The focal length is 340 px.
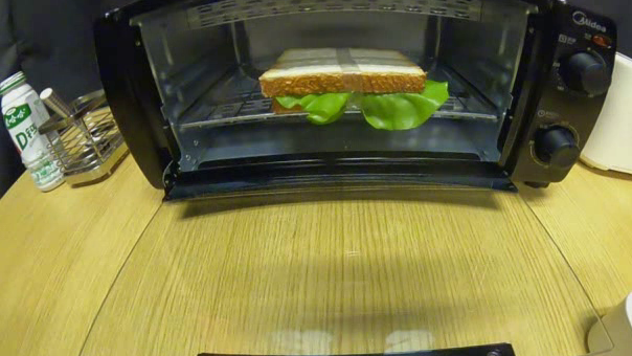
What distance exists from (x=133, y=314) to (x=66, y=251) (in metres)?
0.12

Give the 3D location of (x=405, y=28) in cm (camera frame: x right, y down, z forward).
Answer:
(10.0, -22.0, 37.9)

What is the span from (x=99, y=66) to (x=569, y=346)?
1.148 feet

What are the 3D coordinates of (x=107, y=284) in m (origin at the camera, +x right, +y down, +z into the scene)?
(-0.150, 0.073, 0.200)

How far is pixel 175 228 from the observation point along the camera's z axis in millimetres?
244

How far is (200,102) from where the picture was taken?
0.922 feet

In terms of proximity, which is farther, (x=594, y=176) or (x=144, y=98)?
(x=594, y=176)

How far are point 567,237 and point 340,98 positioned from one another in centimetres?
20.6

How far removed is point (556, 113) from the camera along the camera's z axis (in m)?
0.20

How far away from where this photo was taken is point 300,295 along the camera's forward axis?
18.3 centimetres

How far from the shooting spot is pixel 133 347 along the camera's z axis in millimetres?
156

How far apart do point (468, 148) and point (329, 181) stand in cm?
11.8

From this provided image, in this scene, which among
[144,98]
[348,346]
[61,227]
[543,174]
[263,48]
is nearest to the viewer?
[348,346]

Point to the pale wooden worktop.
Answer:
(20, 318)

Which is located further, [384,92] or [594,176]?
[594,176]

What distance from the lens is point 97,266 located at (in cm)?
21.7

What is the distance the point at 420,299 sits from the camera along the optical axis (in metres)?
0.17

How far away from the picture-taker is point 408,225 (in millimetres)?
230

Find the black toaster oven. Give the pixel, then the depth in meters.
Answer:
[356, 79], 0.202 meters

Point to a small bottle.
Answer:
(25, 129)
